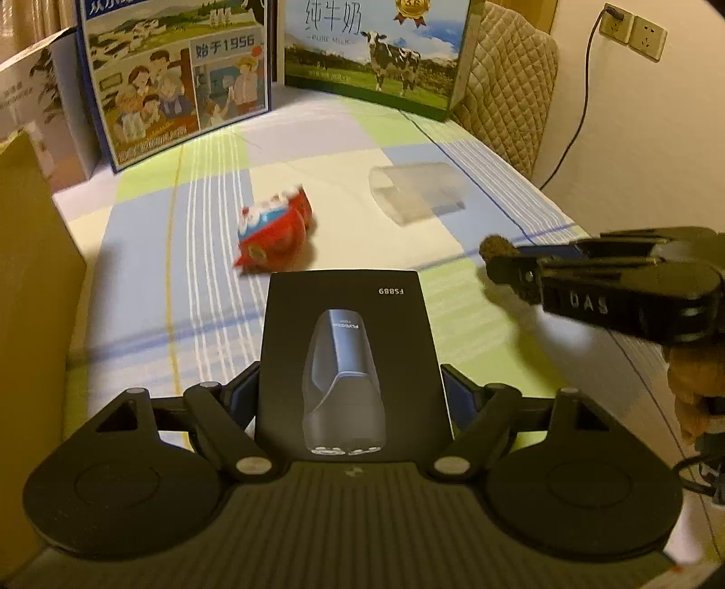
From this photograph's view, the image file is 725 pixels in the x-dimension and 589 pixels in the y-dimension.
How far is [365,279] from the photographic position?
15.1 centimetres

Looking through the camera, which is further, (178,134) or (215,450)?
(178,134)

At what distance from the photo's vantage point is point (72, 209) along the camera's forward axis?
10.27 inches

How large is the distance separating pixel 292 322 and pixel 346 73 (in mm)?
440

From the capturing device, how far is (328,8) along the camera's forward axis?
14.13 inches

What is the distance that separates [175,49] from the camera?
0.26 m

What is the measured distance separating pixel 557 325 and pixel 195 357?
0.813ft

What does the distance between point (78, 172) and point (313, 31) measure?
0.38 meters

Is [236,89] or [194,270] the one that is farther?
[236,89]

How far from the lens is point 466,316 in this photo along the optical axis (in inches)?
8.60

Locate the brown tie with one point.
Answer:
(496,247)

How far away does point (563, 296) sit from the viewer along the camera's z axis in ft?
0.41

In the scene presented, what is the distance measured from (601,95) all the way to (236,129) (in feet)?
2.60

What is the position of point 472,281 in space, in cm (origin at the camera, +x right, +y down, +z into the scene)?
(8.8, -0.4, 24.0)

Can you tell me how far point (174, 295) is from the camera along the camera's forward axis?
0.21 meters

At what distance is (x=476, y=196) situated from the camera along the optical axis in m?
0.31

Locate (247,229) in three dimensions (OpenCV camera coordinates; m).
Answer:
(-0.067, -0.036, 0.203)

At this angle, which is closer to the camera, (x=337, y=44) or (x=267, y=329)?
(x=267, y=329)

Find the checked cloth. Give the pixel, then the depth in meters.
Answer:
(190,253), 0.235 meters
